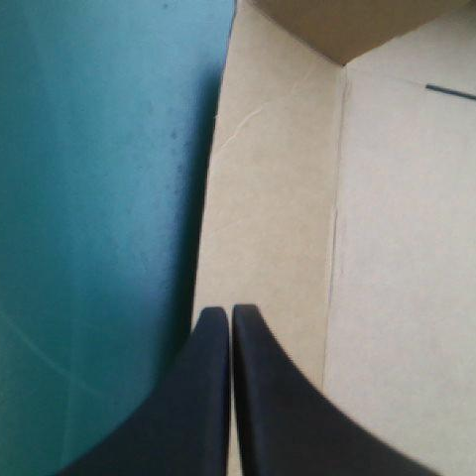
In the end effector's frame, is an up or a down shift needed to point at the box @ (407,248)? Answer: down
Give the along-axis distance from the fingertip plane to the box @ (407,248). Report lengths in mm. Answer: ~193 mm
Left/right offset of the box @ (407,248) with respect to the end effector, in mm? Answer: right: 120 mm
